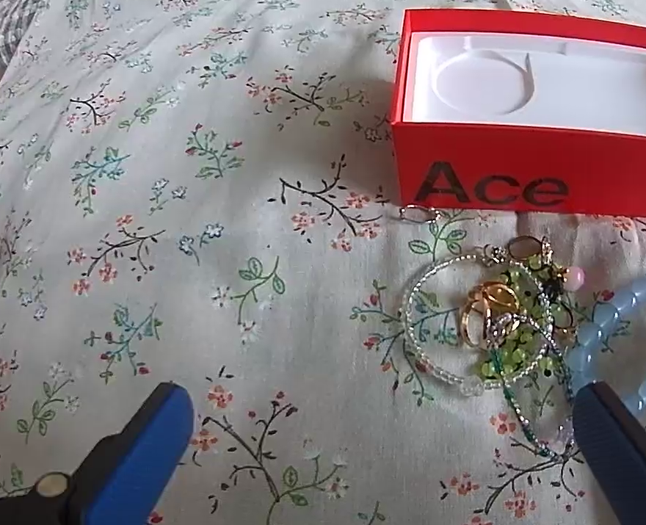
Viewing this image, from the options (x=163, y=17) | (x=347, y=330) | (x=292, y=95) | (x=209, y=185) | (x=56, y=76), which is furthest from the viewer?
(x=163, y=17)

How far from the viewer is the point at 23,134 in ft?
1.00

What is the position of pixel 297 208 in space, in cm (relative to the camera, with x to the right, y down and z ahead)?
(-1.2, -2.6, 21.7)

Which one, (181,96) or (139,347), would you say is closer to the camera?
(139,347)

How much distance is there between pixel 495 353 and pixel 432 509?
6.8cm

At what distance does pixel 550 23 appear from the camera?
0.627 feet

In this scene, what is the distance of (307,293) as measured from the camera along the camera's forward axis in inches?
7.84

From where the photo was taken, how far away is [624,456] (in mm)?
71

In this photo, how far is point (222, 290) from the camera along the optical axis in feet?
0.67

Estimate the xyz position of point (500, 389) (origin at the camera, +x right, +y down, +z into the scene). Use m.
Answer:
(0.069, 0.051, 0.164)

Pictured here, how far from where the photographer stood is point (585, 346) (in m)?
0.16

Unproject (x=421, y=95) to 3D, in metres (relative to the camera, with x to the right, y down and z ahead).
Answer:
(0.045, -0.079, 0.199)

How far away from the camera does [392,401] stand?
169 mm

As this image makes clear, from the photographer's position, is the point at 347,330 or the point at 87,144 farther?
the point at 87,144

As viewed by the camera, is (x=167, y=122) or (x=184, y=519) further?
(x=167, y=122)

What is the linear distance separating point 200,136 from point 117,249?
3.36 inches

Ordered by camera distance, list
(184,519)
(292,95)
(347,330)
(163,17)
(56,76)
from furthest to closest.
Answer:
1. (163,17)
2. (56,76)
3. (292,95)
4. (347,330)
5. (184,519)

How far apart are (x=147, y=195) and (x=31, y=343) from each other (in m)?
0.11

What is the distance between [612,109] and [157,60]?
31.4 centimetres

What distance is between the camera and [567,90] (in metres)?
0.19

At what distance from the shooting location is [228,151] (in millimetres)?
249

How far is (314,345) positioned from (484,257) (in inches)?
3.32

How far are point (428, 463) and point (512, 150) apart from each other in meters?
0.13
